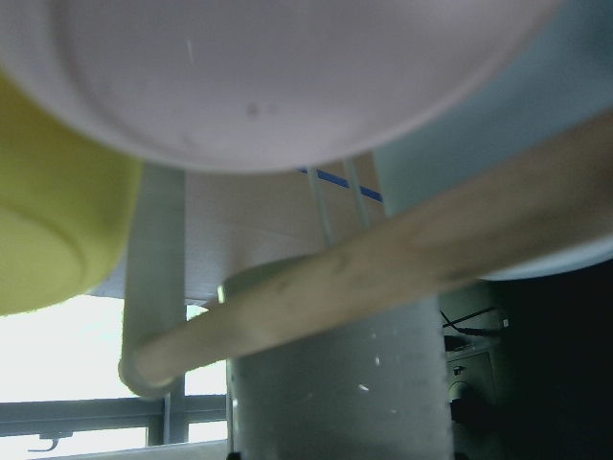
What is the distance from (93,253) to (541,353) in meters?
0.488

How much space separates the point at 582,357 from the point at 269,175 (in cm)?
33.8

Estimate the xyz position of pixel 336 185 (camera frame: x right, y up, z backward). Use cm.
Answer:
(2.5, 3.7, -38.5)

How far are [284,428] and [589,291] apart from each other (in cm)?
41.7

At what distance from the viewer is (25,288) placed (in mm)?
81

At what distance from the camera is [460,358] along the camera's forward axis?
0.565 meters

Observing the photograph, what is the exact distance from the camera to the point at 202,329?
0.101 metres

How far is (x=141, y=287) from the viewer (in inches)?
5.44

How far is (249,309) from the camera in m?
0.087

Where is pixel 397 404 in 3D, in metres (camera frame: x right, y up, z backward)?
(0.021, -0.042, -0.104)

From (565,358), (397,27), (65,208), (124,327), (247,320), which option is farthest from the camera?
(565,358)

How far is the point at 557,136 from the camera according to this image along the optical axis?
50mm

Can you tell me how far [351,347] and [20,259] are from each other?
0.228 feet

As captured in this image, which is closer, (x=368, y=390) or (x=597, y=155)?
(x=597, y=155)

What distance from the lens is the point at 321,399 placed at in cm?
10.3

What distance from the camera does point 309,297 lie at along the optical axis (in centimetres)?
7.4

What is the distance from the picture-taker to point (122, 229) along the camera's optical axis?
79mm

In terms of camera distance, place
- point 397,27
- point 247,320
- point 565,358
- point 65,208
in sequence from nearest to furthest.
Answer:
point 397,27, point 65,208, point 247,320, point 565,358

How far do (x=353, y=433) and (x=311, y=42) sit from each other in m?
0.089

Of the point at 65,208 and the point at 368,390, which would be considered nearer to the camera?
the point at 65,208

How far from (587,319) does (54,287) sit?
464 mm

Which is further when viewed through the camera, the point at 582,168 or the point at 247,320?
the point at 247,320

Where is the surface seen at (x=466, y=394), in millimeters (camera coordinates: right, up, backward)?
(195, -203, -543)
